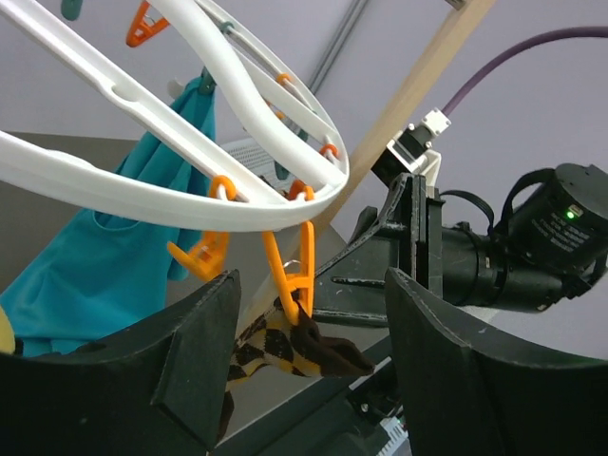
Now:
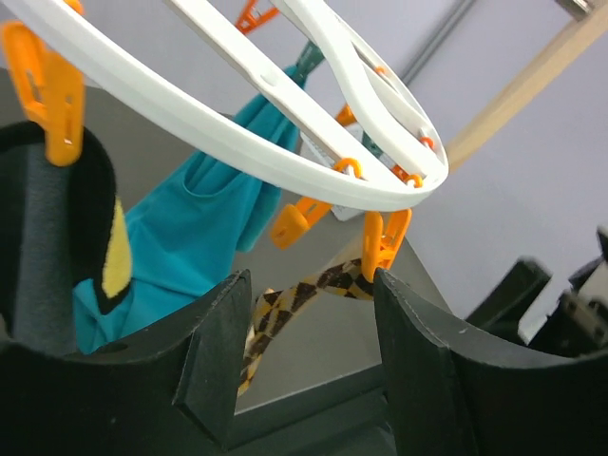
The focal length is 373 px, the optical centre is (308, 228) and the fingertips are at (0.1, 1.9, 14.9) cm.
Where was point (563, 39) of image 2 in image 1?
[448, 27]
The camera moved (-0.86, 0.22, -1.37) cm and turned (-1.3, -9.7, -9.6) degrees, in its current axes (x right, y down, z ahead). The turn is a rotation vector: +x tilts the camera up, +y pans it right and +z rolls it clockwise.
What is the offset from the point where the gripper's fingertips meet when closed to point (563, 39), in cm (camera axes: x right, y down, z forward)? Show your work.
Same point in image 1: (448, 27)
Lens distortion: small
With the camera's turn undone = (448, 27) rotated by (1.3, 9.7, 9.6) degrees = (565, 31)
Parallax in y = 31 − 39 = -8 px, too small to triangulate
Depth by eye ≈ 23.4 cm
Right of the camera ≈ 16.3 cm
Down from the camera ≈ -12.1 cm
From the fingertips = (right, down, depth) − fingertips = (16.3, -12.1, 23.4) − (0.1, 1.9, 14.9) = (16.2, -14.0, 8.5) cm
Is that point where the fingertips would close? no
